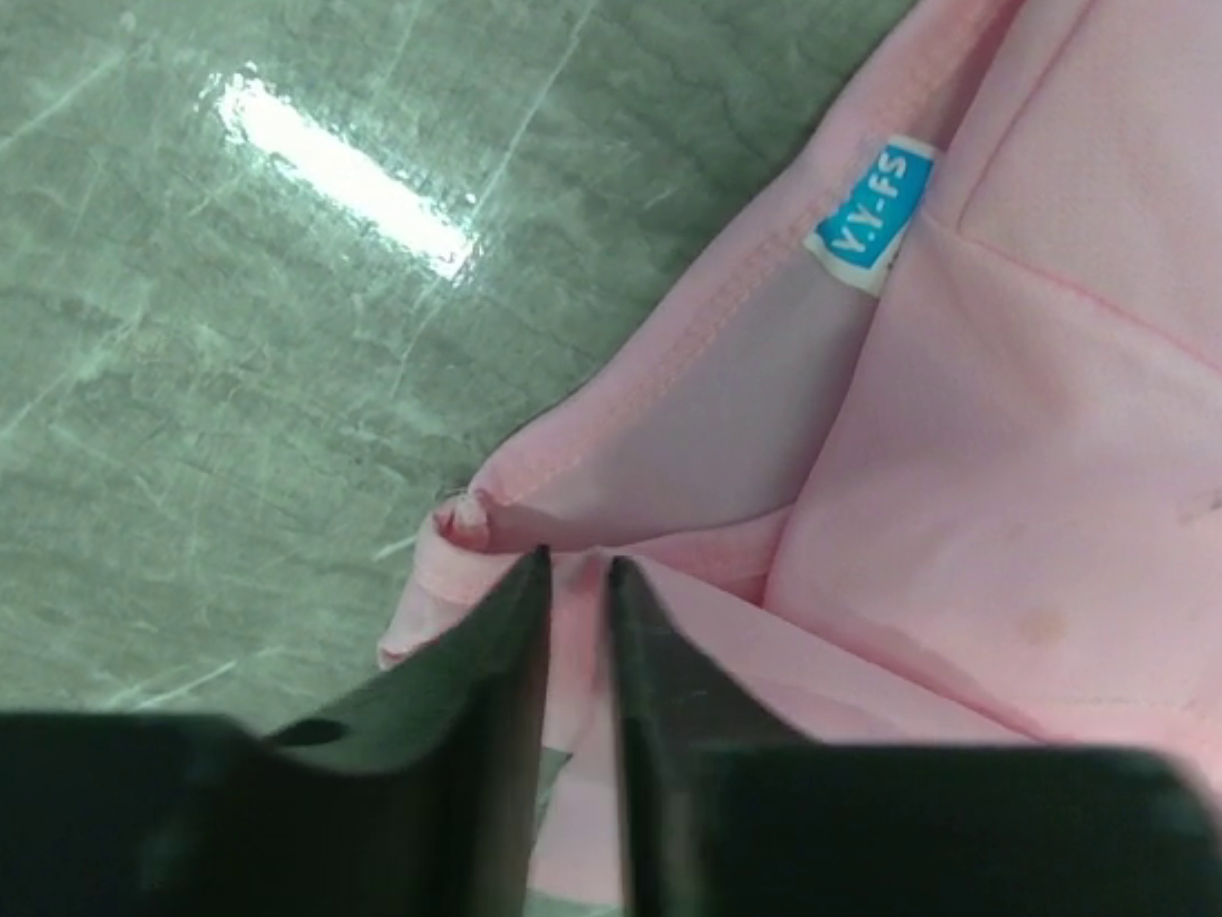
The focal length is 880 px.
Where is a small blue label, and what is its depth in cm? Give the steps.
Pixel: (857, 242)
Edge pixels: (838, 275), (903, 136)
Size in the image = √((903 − 838)² + (275 − 136)²) = 153 px
Real size ≈ 2.4 cm
Depth = focal length × real size / size in the image = 880 × 2.4 / 153 = 13.8 cm
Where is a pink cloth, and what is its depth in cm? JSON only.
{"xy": [1015, 505], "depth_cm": 17.0}
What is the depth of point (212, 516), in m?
0.18
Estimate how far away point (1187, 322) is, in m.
0.14
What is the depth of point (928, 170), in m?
0.14
